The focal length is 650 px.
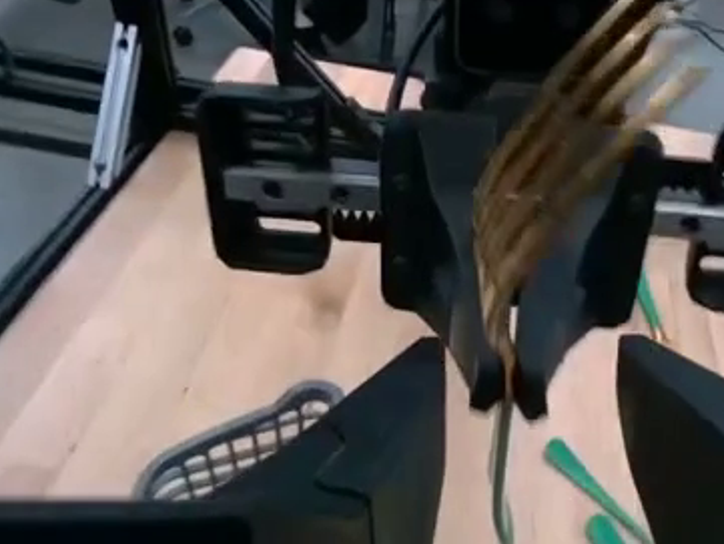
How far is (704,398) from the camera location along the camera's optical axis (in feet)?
0.247

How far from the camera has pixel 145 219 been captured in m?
0.613

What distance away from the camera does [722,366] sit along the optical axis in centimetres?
50.8

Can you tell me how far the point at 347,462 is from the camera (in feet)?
0.220

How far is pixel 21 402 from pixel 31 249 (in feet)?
0.474

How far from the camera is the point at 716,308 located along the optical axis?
19.0 cm

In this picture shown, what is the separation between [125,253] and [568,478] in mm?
400

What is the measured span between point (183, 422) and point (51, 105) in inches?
16.47

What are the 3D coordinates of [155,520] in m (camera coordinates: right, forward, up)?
(-0.011, 0.036, -0.013)

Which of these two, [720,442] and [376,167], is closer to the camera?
[720,442]

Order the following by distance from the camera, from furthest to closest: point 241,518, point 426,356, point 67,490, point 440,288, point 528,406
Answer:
point 67,490 > point 440,288 > point 528,406 > point 426,356 > point 241,518

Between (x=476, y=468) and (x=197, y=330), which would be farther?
(x=197, y=330)

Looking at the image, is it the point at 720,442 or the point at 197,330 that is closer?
the point at 720,442

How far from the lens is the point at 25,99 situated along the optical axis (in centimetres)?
72.9

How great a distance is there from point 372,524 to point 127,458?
42.6 cm

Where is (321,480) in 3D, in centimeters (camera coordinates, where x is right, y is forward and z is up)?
(-0.4, 6.4, -2.0)

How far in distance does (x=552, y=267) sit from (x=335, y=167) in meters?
0.088

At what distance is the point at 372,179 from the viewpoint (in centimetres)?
20.2

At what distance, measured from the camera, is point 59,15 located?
2.661m

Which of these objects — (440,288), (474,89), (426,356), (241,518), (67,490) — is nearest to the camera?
(241,518)

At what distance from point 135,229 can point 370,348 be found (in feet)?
0.786

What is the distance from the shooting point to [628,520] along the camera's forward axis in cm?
41.4

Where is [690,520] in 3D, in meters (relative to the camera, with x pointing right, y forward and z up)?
(0.041, 0.076, -0.031)
